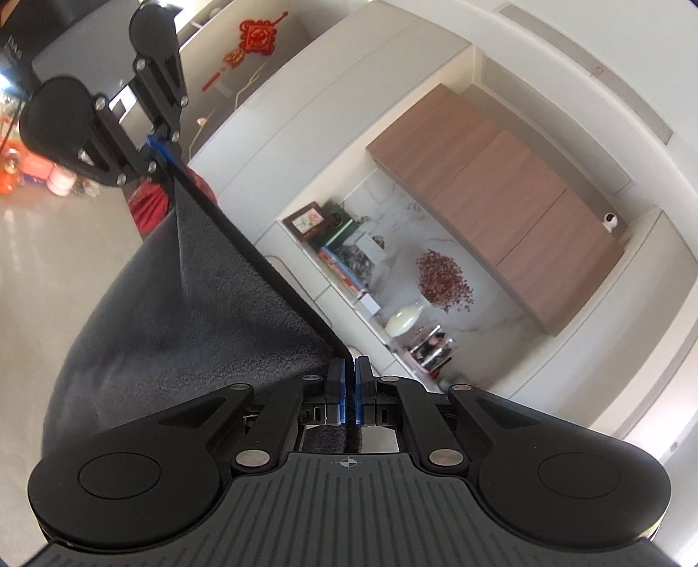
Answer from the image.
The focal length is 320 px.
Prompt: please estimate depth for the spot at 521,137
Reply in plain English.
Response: 1.40 m from the camera.

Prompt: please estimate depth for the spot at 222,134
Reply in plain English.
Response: 1.63 m from the camera.

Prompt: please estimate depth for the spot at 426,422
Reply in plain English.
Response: 0.07 m from the camera.

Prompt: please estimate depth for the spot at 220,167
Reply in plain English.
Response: 1.61 m from the camera.

